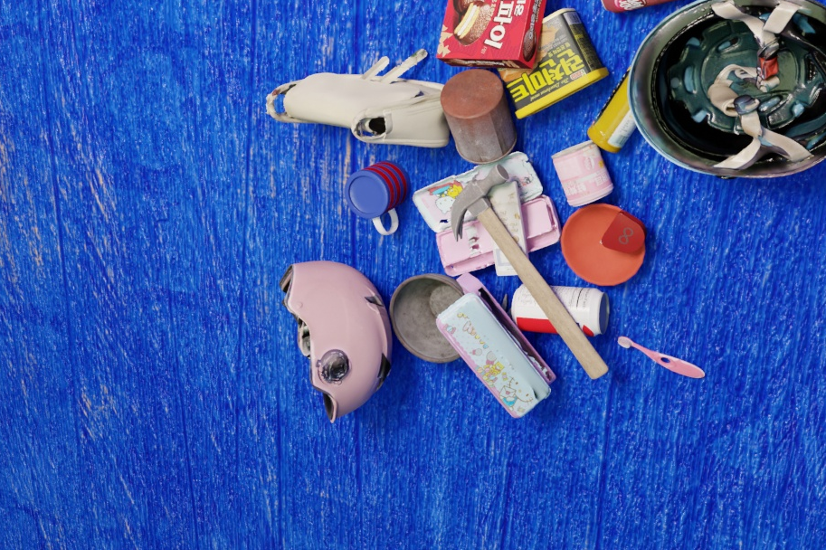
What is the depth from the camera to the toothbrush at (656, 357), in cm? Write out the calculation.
Edge pixels: (617, 341), (704, 377)
Actual span parallel to the image plane ≈ 13.9 cm
Span in pixels = √((704 - 617)² + (377 - 341)²) = 94 px
Focal length ≈ 830 px
Depth = focal length · actual span / span in pixels = 830 · 13.9 / 94 = 122.7 cm
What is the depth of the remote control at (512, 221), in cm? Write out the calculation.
Edge pixels: (505, 182), (512, 276)
Actual span parallel to the image plane ≈ 13.5 cm
Span in pixels = √((512 - 505)² + (276 - 182)²) = 94 px
Depth = focal length · actual span / span in pixels = 830 · 13.5 / 94 = 119.2 cm
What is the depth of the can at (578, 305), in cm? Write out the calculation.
Edge pixels: (511, 306), (609, 313)
Actual span parallel to the image plane ≈ 14.6 cm
Span in pixels = √((609 - 511)² + (313 - 306)²) = 98 px
Depth = focal length · actual span / span in pixels = 830 · 14.6 / 98 = 123.7 cm
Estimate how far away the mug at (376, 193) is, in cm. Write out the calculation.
Edge pixels: (382, 161), (382, 235)
Actual span parallel to the image plane ≈ 11.3 cm
Span in pixels = 235 - 161 = 74 px
Depth = focal length · actual span / span in pixels = 830 · 11.3 / 74 = 126.7 cm
